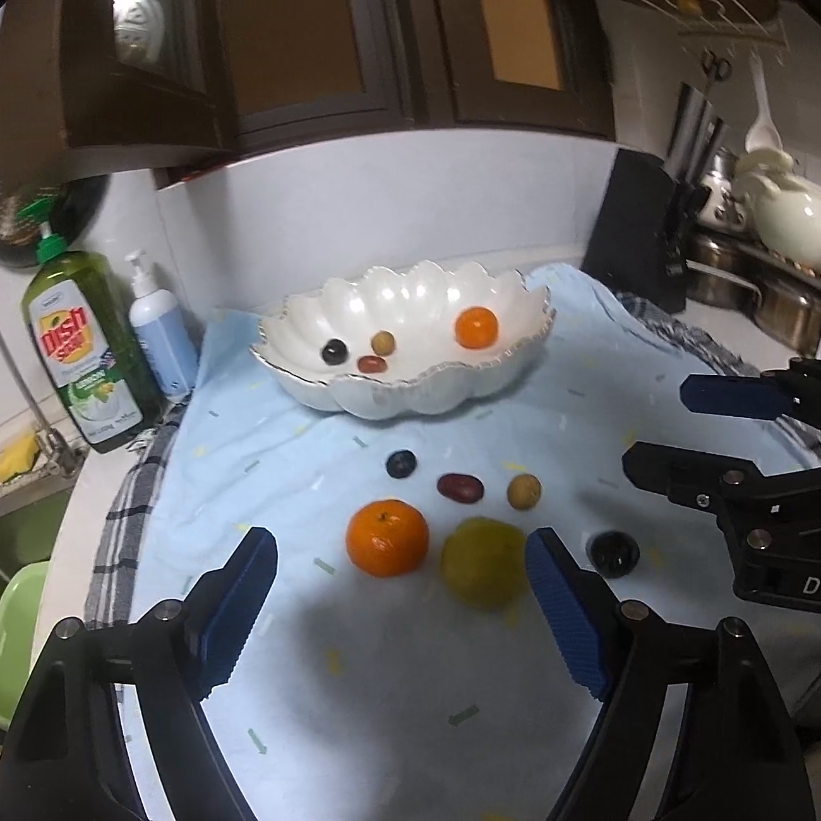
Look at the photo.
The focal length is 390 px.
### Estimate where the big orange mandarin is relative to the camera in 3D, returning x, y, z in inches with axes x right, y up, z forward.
(-0.3, -2.2, 7.7)

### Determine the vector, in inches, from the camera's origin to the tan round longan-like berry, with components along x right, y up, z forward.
(3.0, -1.5, 8.9)

